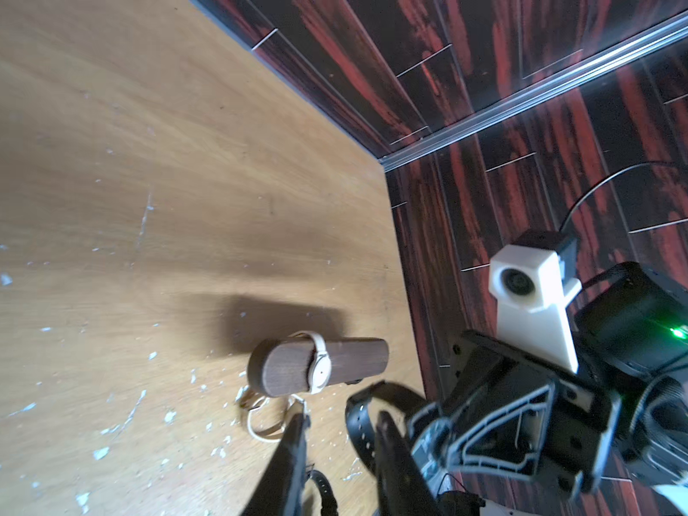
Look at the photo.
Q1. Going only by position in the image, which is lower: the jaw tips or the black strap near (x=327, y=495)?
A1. The black strap near (x=327, y=495).

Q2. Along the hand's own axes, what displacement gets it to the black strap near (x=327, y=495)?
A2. 0.011 metres left / 0.318 metres down / 0.136 metres forward.

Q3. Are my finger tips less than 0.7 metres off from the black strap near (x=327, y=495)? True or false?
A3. True.

